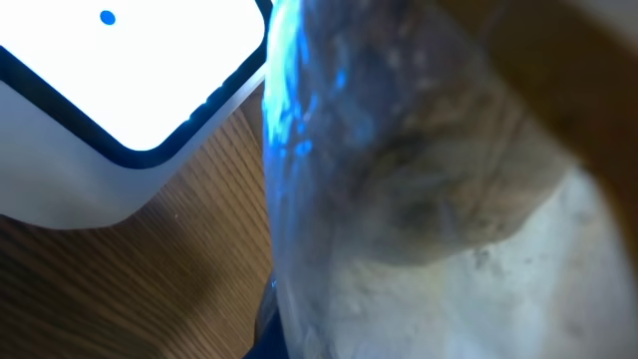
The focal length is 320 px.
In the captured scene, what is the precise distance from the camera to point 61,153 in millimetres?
98

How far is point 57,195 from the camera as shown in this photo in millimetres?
111

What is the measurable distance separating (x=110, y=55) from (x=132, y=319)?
14.4cm

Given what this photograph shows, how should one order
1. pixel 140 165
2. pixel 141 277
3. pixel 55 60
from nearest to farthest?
pixel 55 60 → pixel 140 165 → pixel 141 277

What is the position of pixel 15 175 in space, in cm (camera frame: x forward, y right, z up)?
(10.2, -9.5, 0.1)

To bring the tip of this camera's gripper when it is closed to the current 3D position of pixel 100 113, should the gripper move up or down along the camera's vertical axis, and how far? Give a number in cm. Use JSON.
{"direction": "up", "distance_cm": 5.5}

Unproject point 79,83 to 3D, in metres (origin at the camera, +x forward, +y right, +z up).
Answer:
(0.092, -0.068, 0.027)

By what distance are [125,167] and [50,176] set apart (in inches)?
0.85

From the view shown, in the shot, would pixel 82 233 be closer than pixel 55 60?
No

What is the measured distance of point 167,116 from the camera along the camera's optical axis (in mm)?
114

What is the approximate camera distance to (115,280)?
0.166 m

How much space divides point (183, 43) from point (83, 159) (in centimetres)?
5.1

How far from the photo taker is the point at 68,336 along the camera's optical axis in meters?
0.149

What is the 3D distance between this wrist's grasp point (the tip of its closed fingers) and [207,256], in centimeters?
14.7

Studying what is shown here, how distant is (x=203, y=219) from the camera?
0.708ft

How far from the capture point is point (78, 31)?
0.089m

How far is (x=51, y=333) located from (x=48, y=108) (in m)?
0.113

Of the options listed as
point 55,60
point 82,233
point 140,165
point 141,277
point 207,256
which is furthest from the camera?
point 207,256

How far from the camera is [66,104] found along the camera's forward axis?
93mm

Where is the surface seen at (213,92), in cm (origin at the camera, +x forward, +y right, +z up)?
(13.0, -4.1, 3.4)

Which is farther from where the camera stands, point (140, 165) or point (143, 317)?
point (143, 317)

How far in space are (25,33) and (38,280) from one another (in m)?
0.109

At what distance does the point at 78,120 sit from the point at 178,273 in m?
0.130

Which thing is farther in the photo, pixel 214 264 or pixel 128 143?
pixel 214 264

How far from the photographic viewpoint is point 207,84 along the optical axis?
0.412 feet

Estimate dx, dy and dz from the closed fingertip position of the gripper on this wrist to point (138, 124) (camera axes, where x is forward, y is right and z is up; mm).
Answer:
(13, -59, 53)
